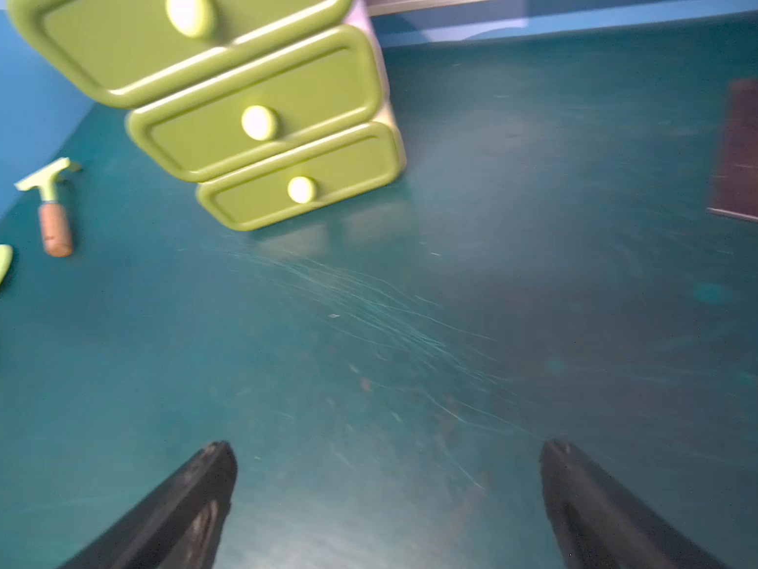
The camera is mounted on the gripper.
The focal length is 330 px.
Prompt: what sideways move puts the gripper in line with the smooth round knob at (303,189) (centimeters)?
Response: Left by 7.6 centimeters

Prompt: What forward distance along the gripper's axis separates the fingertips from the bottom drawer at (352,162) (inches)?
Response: 10.5 inches

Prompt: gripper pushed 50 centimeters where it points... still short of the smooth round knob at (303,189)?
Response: No

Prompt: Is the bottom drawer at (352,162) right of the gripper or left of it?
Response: Left

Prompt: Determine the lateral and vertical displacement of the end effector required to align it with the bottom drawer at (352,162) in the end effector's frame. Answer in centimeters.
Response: Left by 2.8 centimeters, up by 4.1 centimeters

